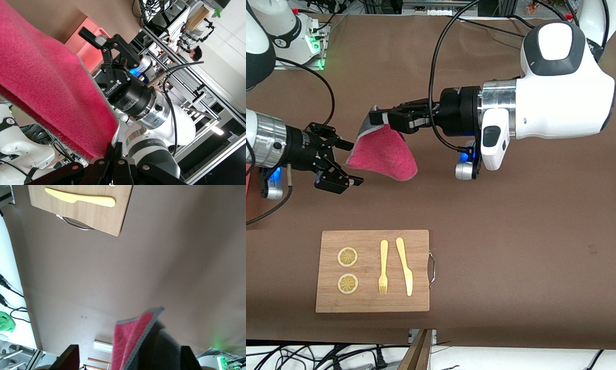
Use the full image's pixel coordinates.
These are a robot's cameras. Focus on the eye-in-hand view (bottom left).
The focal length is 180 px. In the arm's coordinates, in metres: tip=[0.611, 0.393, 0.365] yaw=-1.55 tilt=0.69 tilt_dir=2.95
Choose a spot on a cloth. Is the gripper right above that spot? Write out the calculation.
Cloth: pixel (133, 357)
Going straight down, the gripper lands at: (137, 321)
Offset right in the image ≈ 0.005 m (as if seen from straight overhead; perspective puts the point's pixel left of the landing spot)
Offset up in the image ≈ 0.022 m (as if seen from straight overhead; perspective puts the point's pixel below the landing spot)
Image right, in the arm's axes = (cos(yaw), sin(yaw)) = (cos(-1.55), sin(-1.55)) = (0.021, -1.000)
Image up, in the arm's axes = (-sin(yaw), cos(yaw)) = (1.000, 0.021)
Move = offset right × image right + offset up × image up = 0.005 × (0.021, -1.000) + 0.022 × (1.000, 0.021) = (0.022, -0.005) m
New position = tip + move = (0.611, 0.393) + (0.022, -0.005) = (0.633, 0.388) m
Distance to move = √(0.022² + (-0.005)²) = 0.023 m
Lined up (within 0.02 m)? 0.023 ≥ 0.02, so no
